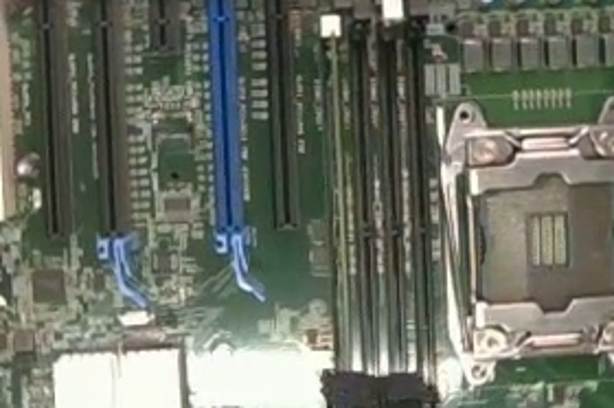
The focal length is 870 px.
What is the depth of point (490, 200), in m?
0.32
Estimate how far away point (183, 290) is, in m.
0.32
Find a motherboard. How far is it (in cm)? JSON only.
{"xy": [270, 126], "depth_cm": 31.3}
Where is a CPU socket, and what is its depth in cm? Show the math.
Pixel: (551, 257)
Edges: (544, 127), (561, 354)
Apparent span = sqrt((561 - 544)^2 + (354 - 127)^2) = 228 px
Real span: about 8.5 cm
Depth = focal length * real span / apparent span = 870 * 8.5 / 228 = 32.4 cm
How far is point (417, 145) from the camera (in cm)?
31.9
